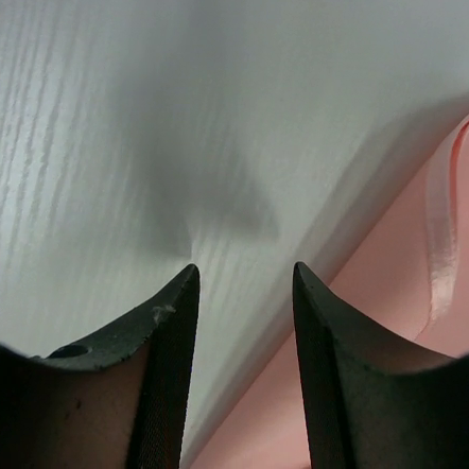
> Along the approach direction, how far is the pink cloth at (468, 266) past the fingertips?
Roughly 2.4 centimeters.
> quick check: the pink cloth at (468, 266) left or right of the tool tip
Pretty sure it's right.
